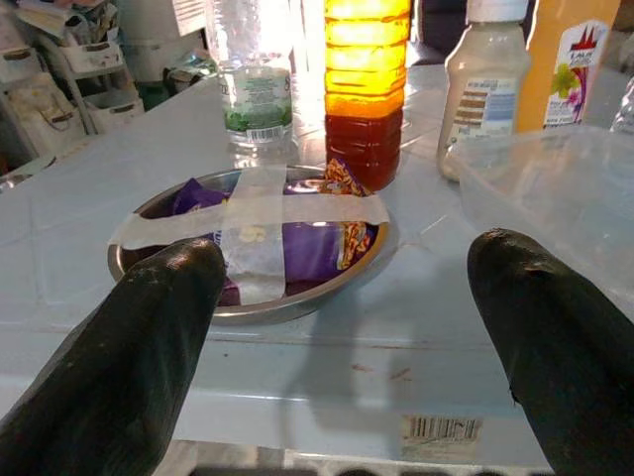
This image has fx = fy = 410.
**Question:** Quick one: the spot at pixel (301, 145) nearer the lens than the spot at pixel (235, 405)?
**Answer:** no

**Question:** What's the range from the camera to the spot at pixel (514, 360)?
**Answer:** Roughly 7.8 cm.

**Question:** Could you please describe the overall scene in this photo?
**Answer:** Two dark gripper fingers reach over a light-colored table toward a round metal dish holding purple packaging crossed with strips of tape. Several bottles and a clear plastic container stand around it. Shelves with assorted items can be seen in the background.

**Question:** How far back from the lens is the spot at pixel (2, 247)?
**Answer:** Approximately 29.7 cm.

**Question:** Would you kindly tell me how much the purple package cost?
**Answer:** Sorry, the photo can't show that.

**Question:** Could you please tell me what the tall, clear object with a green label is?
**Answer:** It is a clear plastic bottle with a green label.

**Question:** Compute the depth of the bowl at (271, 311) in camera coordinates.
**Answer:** Estimated at 18.5 cm.

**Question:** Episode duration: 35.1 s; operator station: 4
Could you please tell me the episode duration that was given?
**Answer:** It is 35.1 s.

